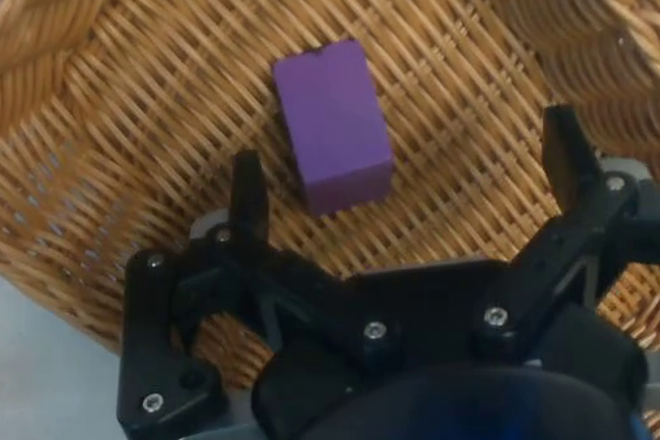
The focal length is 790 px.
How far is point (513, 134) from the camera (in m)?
0.295
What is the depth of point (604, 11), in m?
0.229
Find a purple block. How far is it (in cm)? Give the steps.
Pixel: (332, 115)
Endpoints: (316, 51), (357, 203)
Size in pixels = √((357 − 316)² + (203 − 51)²) = 157 px
True size ≈ 5.4 cm
Depth = focal length × true size / size in pixels = 790 × 5.4 / 157 = 27.2 cm
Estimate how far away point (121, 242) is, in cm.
27.1
